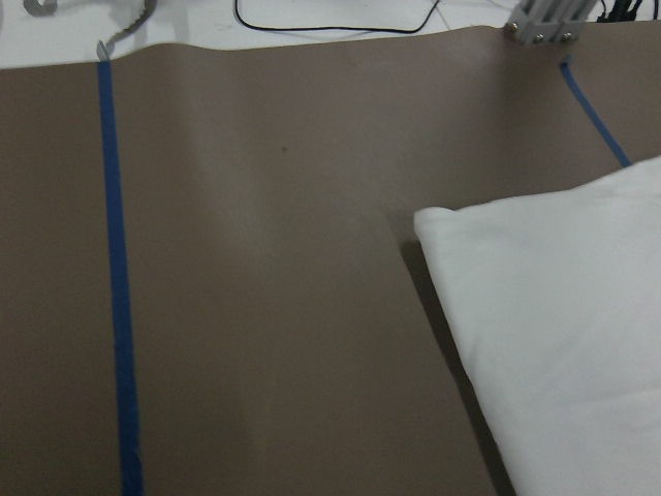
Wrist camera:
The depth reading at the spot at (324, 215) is 333 millimeters.
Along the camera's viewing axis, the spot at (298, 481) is 249 millimeters out.
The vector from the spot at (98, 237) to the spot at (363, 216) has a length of 173 millimeters.
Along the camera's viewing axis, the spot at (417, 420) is 272 millimeters out.
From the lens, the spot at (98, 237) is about 303 millimeters away.
